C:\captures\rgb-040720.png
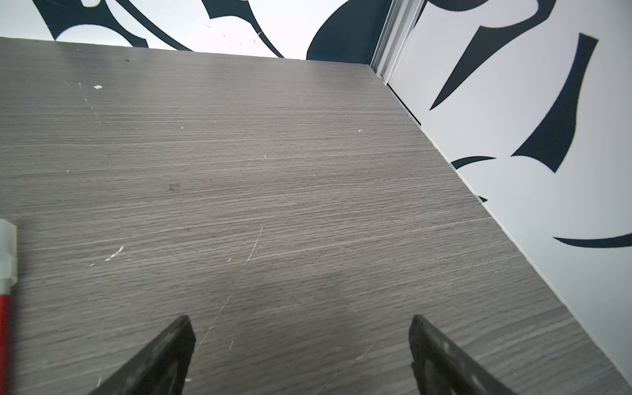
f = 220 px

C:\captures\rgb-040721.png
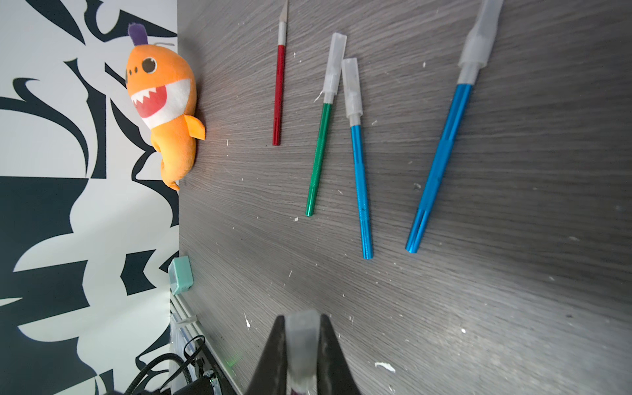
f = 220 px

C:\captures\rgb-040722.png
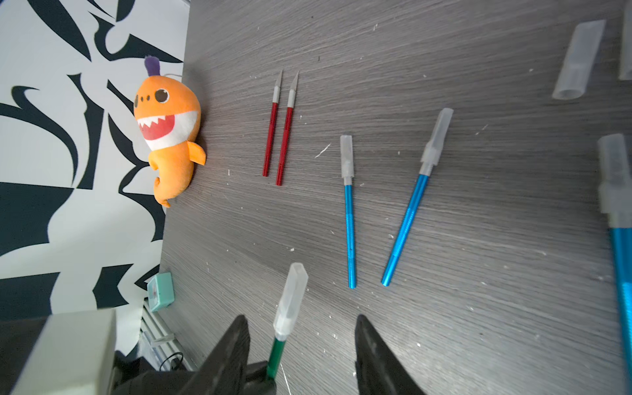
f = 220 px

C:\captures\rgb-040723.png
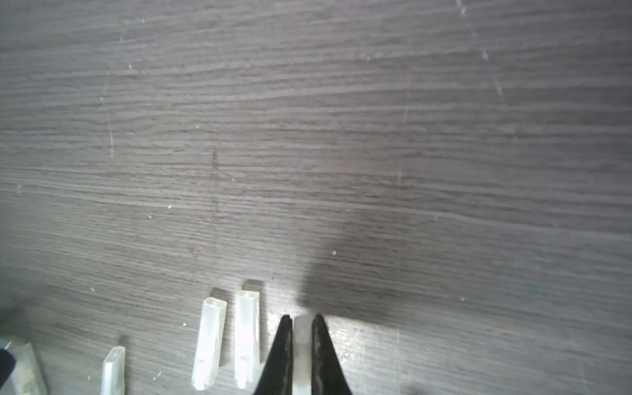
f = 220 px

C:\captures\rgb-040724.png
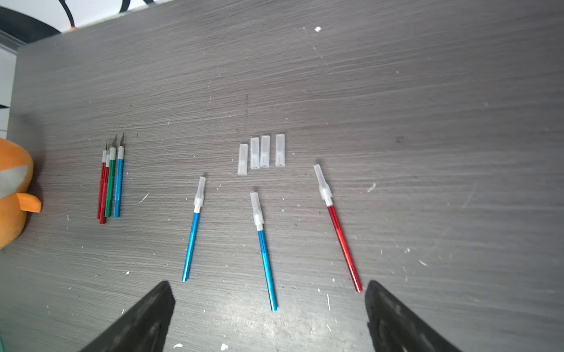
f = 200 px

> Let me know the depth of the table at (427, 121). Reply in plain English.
The z-distance from the camera to the table at (427, 121) is 22.7 centimetres.
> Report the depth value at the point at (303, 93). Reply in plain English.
The point at (303, 93) lies at roughly 27.3 centimetres from the camera.
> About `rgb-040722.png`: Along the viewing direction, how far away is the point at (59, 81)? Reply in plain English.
The z-distance from the camera to the point at (59, 81) is 42.9 centimetres.
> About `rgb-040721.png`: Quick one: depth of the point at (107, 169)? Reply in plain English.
The camera is separated from the point at (107, 169) by 48.9 centimetres.
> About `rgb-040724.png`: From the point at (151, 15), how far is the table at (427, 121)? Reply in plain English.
The point at (151, 15) and the table at (427, 121) are 49.7 centimetres apart.
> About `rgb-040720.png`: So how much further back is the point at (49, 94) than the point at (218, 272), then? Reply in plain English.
Relative to the camera, the point at (49, 94) is deeper than the point at (218, 272) by 8.6 centimetres.
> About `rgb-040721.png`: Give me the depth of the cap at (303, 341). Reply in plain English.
From the lens, the cap at (303, 341) is about 8.0 centimetres away.
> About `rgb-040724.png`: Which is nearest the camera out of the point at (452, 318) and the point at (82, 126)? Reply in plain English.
Between the point at (452, 318) and the point at (82, 126), the one that comes first in depth is the point at (452, 318).
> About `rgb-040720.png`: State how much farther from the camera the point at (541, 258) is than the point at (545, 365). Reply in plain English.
Relative to the camera, the point at (541, 258) is deeper than the point at (545, 365) by 8.5 centimetres.
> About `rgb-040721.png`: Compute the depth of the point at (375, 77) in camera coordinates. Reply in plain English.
From where the picture was taken, the point at (375, 77) is about 16.3 centimetres away.
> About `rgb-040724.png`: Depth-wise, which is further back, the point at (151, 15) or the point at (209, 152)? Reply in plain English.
Between the point at (151, 15) and the point at (209, 152), the object deeper in the scene is the point at (151, 15).
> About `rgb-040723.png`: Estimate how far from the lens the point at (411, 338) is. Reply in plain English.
Measured from the camera, the point at (411, 338) is 9.9 centimetres away.
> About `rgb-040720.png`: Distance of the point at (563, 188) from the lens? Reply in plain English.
Along the camera's viewing axis, the point at (563, 188) is 22.8 centimetres out.
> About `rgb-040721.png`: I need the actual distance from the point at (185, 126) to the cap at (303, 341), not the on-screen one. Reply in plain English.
Between the point at (185, 126) and the cap at (303, 341), the distance is 40.8 centimetres.
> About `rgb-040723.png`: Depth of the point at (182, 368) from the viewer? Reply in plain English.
The range from the camera to the point at (182, 368) is 13.1 centimetres.
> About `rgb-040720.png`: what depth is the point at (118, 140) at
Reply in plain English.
The camera's distance to the point at (118, 140) comes out to 21.8 centimetres.
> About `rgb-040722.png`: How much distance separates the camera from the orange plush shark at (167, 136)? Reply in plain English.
The z-distance from the camera to the orange plush shark at (167, 136) is 38.7 centimetres.
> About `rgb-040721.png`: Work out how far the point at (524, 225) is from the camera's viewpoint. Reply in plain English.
In camera coordinates, the point at (524, 225) has a depth of 11.0 centimetres.
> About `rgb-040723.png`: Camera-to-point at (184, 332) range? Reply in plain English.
The camera depth at the point at (184, 332) is 12.8 centimetres.
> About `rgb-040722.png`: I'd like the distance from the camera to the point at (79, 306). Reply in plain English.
The estimated depth of the point at (79, 306) from the camera is 50.0 centimetres.
